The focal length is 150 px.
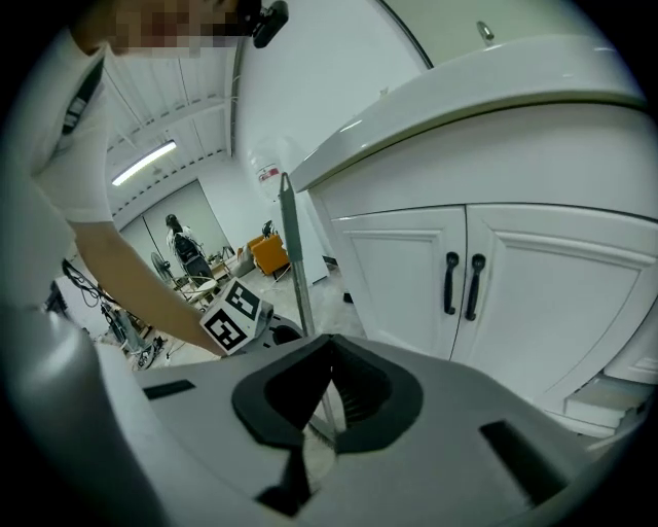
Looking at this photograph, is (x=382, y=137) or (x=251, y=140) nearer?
(x=382, y=137)

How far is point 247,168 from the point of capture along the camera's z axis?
2.702 metres

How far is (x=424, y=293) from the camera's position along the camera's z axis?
0.892 ft

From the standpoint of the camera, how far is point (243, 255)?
303.0 cm

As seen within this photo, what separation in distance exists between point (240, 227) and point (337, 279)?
128.13 inches

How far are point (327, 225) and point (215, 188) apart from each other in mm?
4246

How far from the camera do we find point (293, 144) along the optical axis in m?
1.138

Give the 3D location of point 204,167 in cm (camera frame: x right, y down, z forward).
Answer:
(-312.4, -231.5, 289.9)

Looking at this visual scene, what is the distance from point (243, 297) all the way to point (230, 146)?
13.998ft

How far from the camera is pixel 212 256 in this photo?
323.1cm

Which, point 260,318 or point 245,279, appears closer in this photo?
point 260,318

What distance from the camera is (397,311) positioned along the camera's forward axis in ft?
1.218

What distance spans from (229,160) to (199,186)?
1024 mm

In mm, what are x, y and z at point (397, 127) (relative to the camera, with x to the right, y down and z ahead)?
(74, -145, 130)

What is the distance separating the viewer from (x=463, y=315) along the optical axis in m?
0.214

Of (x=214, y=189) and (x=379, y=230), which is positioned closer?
(x=379, y=230)

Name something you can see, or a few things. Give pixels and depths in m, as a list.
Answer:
- small red wall label (269, 173): 1.208 m

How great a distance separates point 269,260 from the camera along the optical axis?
191.6 cm
